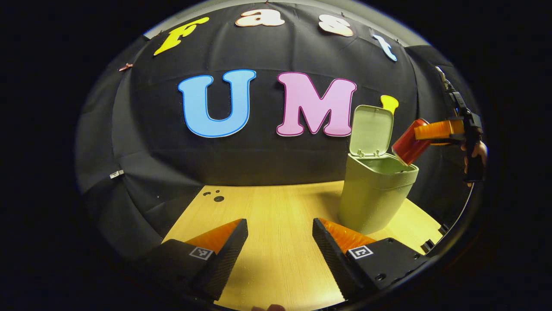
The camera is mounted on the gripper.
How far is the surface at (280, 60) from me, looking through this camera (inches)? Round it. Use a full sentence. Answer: Looking through the camera, the surface at (280, 60) is about 16 in away.
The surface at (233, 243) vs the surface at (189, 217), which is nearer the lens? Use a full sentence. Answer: In this photo, of the surface at (233, 243) and the surface at (189, 217), the one closer to the camera is the surface at (233, 243).
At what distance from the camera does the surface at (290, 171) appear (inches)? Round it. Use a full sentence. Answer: The distance between the lens and the surface at (290, 171) is 26 in.
